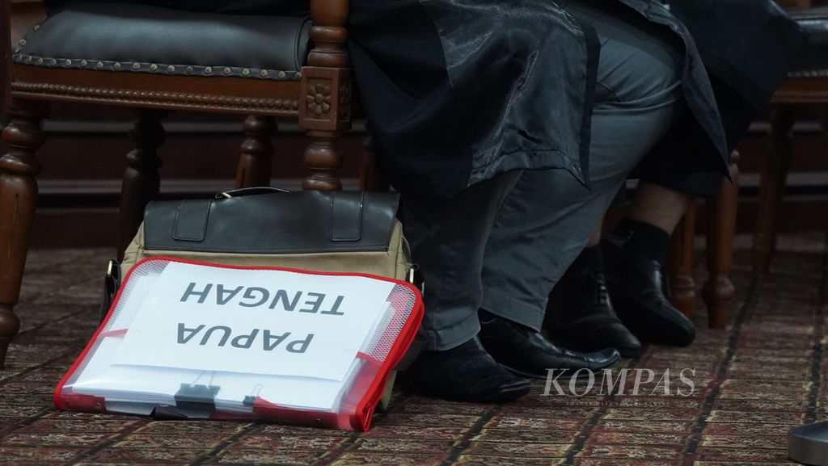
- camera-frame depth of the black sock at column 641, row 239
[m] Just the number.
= 2.68
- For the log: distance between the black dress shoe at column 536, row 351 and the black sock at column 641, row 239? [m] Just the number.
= 0.43
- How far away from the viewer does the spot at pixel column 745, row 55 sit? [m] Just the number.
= 2.55
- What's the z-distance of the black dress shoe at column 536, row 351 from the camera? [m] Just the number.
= 2.32
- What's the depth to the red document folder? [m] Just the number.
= 2.00
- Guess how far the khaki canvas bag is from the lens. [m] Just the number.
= 2.11
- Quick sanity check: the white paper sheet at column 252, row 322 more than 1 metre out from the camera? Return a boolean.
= True
